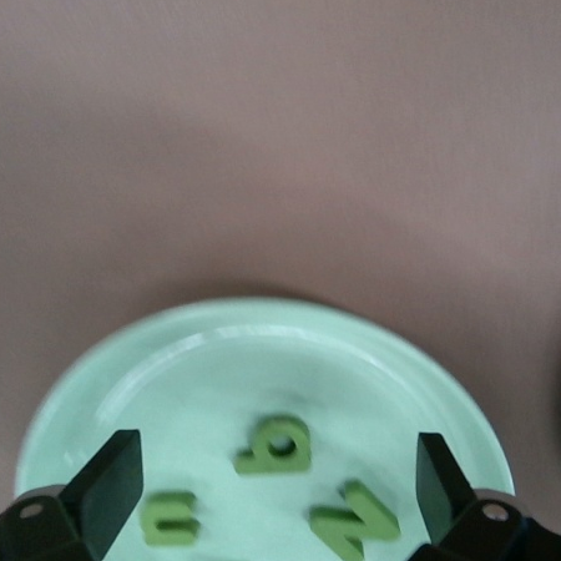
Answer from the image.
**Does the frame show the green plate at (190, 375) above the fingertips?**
yes

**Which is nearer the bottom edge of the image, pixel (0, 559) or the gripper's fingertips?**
pixel (0, 559)

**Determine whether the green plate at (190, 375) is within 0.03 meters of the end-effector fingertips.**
no

